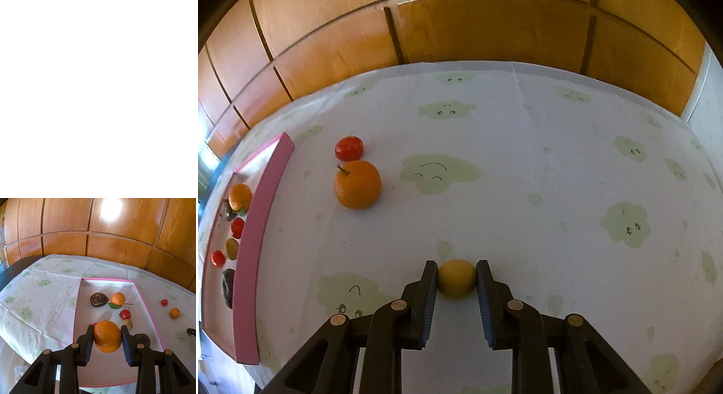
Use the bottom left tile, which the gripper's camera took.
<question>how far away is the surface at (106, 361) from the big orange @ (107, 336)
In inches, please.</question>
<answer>4.2 in</answer>
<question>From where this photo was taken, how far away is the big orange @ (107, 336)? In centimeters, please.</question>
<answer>9.4 cm</answer>
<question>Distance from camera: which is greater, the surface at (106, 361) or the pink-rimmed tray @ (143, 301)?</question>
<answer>the pink-rimmed tray @ (143, 301)</answer>
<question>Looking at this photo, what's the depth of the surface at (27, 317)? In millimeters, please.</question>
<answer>214 mm</answer>
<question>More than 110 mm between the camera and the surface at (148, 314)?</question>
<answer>yes</answer>
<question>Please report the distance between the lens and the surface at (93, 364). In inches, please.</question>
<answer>6.0 in</answer>
